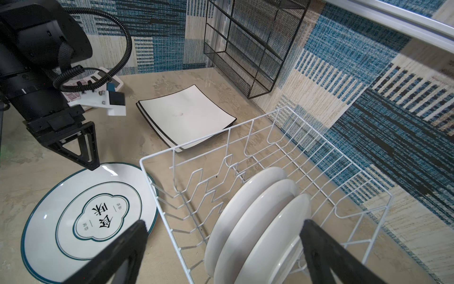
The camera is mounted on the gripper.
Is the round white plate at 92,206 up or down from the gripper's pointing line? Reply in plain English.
The gripper should go down.
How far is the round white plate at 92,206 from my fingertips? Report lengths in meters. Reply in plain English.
Around 0.338 meters, I'd say.
